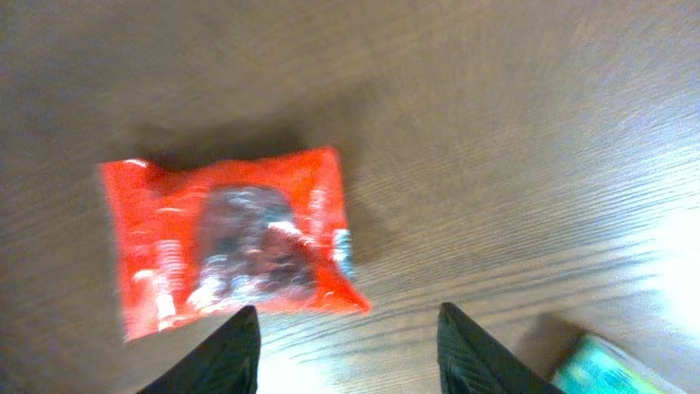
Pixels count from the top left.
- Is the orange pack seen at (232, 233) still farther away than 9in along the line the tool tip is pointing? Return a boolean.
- False
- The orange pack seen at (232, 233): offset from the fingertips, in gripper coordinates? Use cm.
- Left 6.6cm; down 3.4cm; forward 10.0cm
